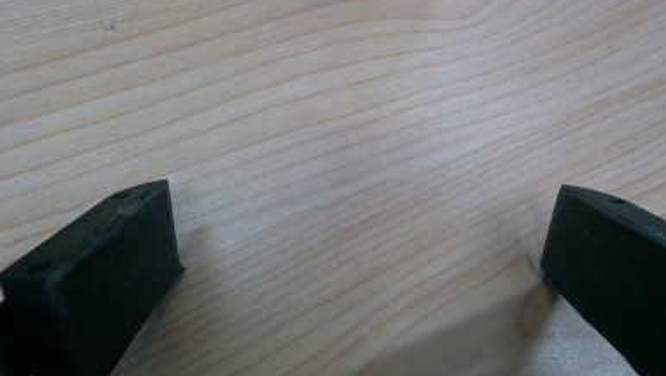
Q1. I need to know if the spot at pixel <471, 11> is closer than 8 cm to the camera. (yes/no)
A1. no

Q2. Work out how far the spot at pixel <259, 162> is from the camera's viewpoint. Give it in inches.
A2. It's 4.3 in away.

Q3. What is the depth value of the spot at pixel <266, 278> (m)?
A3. Roughly 0.097 m from the viewpoint.

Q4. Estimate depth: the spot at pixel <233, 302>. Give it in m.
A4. Around 0.094 m.

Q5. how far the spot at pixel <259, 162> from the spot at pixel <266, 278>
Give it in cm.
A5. Best guess: 3.4 cm.

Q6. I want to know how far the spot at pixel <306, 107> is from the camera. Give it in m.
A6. Depth: 0.118 m.

